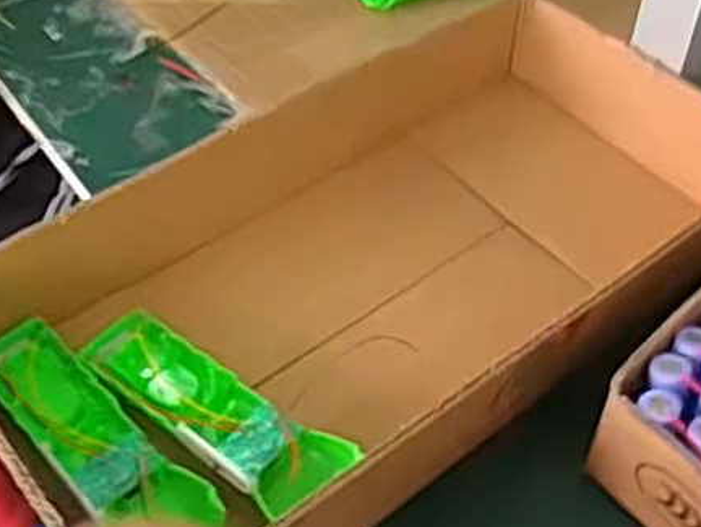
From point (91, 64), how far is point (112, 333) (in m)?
0.30

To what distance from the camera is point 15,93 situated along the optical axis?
2.287ft

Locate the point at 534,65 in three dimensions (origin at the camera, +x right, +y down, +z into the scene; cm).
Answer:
(12.2, -13.2, 63.3)

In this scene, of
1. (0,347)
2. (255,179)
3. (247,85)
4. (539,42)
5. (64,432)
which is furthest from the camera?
(247,85)

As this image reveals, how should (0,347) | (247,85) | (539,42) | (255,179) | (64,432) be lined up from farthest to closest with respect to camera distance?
(247,85) > (539,42) > (255,179) > (0,347) > (64,432)

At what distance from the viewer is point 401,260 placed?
0.57 metres

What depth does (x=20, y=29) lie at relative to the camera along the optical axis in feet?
2.50

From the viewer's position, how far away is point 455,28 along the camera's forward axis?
0.60 m

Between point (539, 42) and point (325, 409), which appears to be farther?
point (539, 42)

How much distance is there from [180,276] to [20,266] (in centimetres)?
9.9

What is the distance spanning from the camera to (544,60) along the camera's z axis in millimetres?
622

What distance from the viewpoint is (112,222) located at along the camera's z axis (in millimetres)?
509

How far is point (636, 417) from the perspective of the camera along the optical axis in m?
0.42

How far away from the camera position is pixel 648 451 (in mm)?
419

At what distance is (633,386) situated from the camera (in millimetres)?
424

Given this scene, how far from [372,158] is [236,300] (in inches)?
5.27

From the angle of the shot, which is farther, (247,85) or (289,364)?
(247,85)

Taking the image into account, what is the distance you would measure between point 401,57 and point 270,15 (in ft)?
0.66

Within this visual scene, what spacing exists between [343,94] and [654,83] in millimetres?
187

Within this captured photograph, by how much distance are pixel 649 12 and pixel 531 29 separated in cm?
8.6

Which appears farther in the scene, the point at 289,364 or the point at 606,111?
the point at 606,111

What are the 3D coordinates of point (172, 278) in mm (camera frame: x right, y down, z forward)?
(-103, 8, 552)

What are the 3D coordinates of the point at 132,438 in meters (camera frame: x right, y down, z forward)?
(-0.103, 0.083, 0.451)
